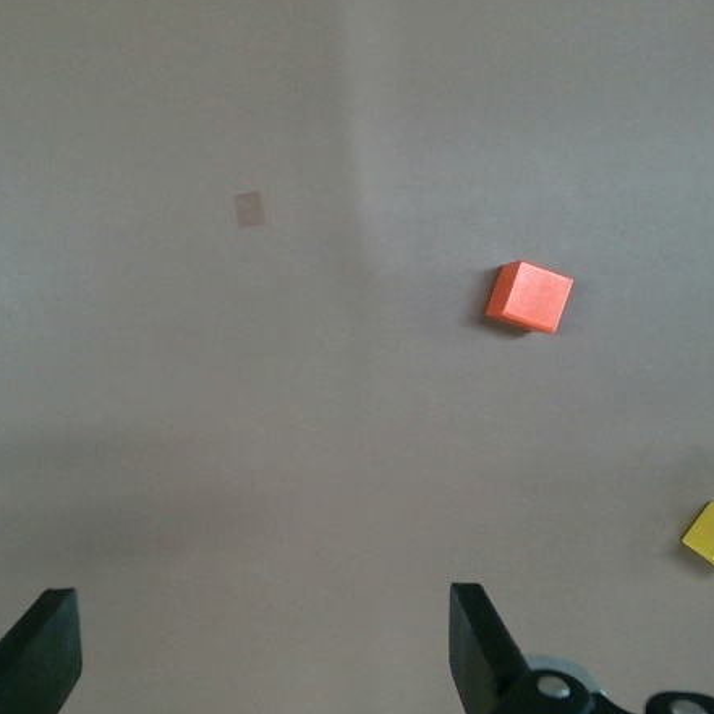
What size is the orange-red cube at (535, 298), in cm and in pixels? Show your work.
True size ≈ 5.9 cm
Edges: (496, 285), (563, 308)
Size in pixels = √((563 − 496)² + (308 − 285)²) = 71 px
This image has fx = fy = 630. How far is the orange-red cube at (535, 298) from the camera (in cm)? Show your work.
Distance = focal length × true size ÷ size in pixels = 630 × 5.9 ÷ 71 = 52.4 cm
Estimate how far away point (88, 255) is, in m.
0.559
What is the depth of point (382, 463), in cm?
58.2
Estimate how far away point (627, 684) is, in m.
0.607
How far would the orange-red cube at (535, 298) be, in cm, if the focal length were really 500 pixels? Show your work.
Distance = focal length × true size ÷ size in pixels = 500 × 5.9 ÷ 71 = 41.5 cm
